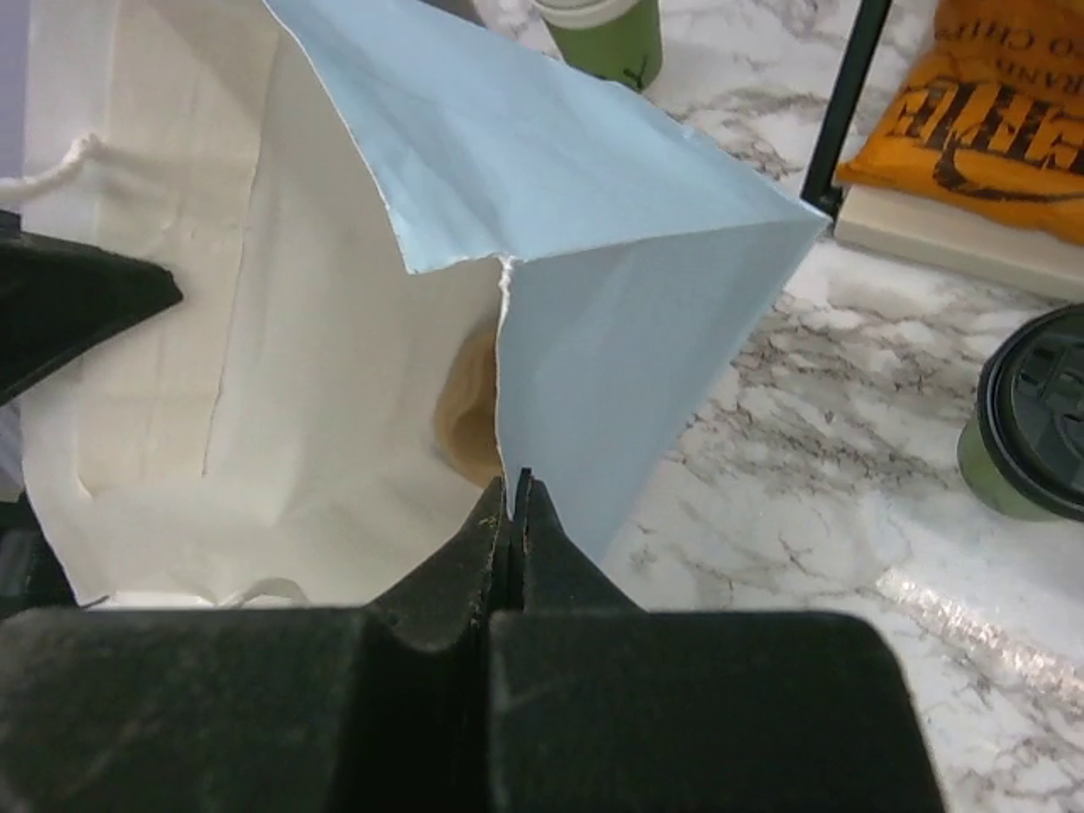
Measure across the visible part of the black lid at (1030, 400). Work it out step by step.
Physical size ≈ 7.3 cm
Opposite edges: (1030, 322), (1030, 498)
Size in the image = 498 - 322 = 176 px
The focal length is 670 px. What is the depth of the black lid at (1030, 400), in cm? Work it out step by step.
Distance = focal length × physical size / size in the image = 670 × 7.3 / 176 = 27.8 cm
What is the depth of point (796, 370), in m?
0.41
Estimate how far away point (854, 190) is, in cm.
40.1
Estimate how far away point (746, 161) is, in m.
0.46
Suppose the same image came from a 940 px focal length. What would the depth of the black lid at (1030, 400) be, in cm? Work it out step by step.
Distance = focal length × physical size / size in the image = 940 × 7.3 / 176 = 39.0 cm
